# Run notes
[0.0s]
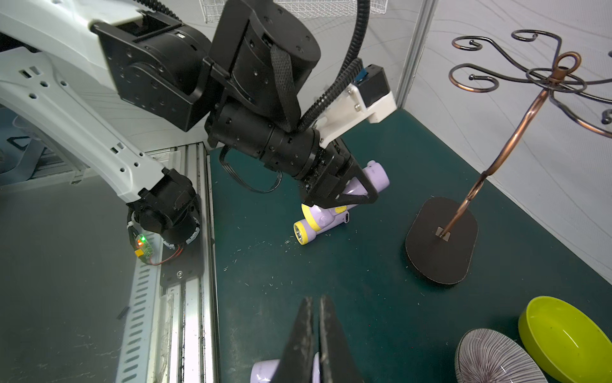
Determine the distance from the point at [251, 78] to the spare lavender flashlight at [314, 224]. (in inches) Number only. 12.4
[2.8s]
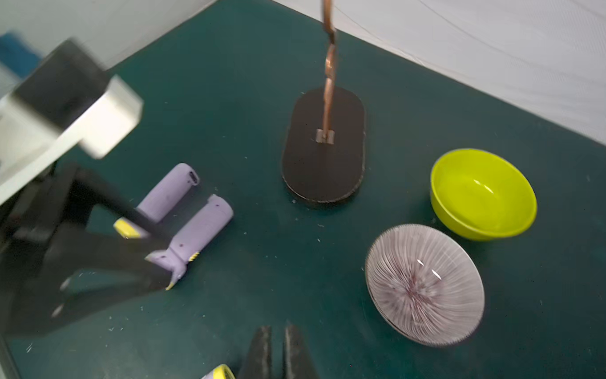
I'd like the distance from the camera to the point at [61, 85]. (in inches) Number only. 4.8
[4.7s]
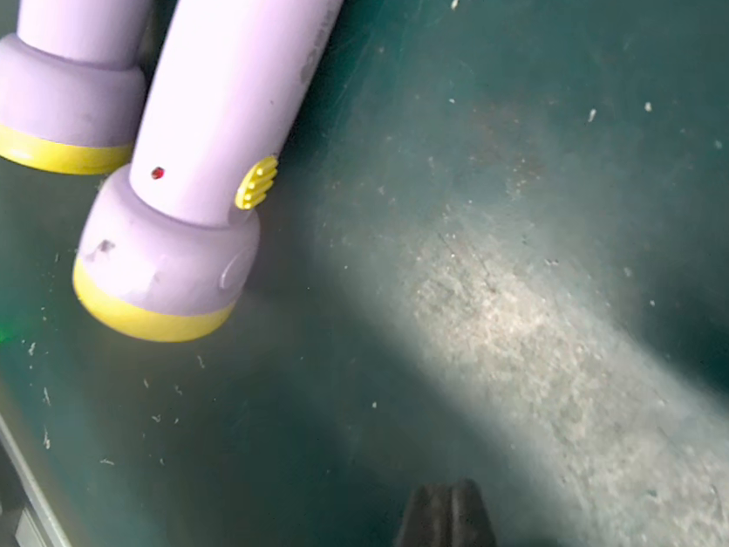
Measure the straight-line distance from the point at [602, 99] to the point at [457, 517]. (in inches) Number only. 3.3
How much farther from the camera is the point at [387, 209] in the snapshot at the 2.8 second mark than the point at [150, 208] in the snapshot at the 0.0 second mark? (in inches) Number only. 3.1
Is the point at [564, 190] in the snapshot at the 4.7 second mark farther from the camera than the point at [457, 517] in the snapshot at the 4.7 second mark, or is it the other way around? point at [564, 190] in the snapshot at the 4.7 second mark
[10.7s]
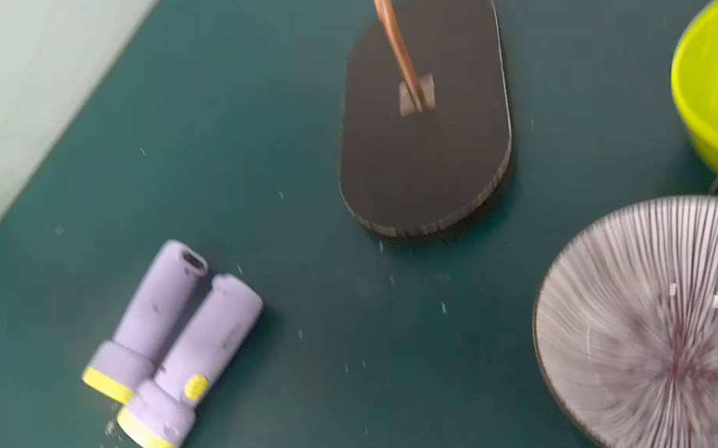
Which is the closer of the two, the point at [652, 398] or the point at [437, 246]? point at [652, 398]
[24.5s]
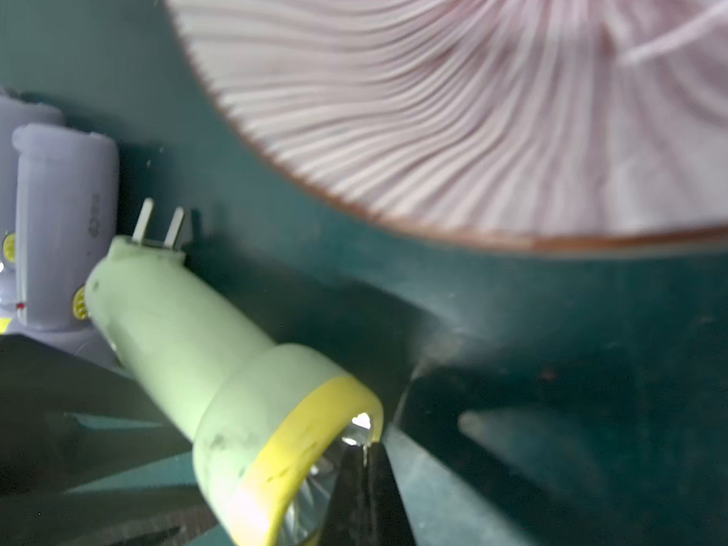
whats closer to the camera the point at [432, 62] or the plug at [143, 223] point at [432, 62]
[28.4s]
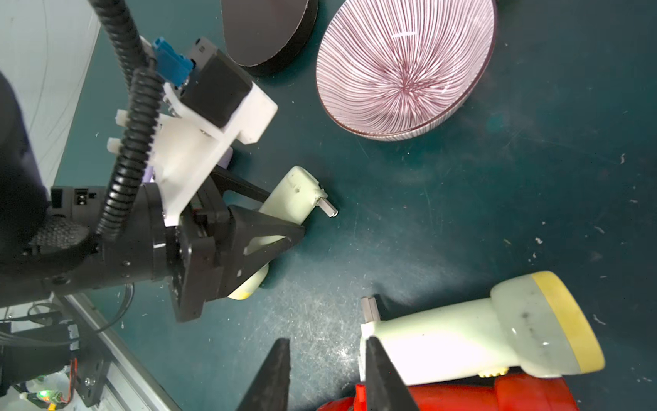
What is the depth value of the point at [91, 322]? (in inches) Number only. 14.7
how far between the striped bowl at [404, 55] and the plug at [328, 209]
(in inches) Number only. 5.2
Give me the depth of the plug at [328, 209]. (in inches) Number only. 9.0
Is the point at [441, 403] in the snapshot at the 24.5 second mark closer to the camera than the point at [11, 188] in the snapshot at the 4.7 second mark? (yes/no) yes
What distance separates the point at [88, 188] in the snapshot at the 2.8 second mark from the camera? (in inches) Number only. 6.5
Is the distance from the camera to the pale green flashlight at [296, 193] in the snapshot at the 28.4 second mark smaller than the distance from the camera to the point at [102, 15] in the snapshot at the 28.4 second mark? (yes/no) no
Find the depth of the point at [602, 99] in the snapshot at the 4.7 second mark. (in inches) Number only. 4.7
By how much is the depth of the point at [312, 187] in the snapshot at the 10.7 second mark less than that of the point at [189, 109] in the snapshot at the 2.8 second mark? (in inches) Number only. 3.8
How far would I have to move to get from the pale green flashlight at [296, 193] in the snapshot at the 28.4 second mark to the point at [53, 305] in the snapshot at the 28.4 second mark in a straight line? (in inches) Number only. 18.3
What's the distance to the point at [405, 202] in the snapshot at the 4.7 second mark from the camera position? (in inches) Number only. 6.2
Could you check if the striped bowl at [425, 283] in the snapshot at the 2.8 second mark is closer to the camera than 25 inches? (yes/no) yes
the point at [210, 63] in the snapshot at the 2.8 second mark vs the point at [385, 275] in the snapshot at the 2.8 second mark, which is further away point at [210, 63] in the snapshot at the 2.8 second mark
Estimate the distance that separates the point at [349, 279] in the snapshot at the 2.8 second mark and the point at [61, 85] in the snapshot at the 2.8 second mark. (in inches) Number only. 13.4
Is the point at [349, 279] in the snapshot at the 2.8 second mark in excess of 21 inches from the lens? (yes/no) no
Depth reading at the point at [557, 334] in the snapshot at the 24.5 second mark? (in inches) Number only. 3.4
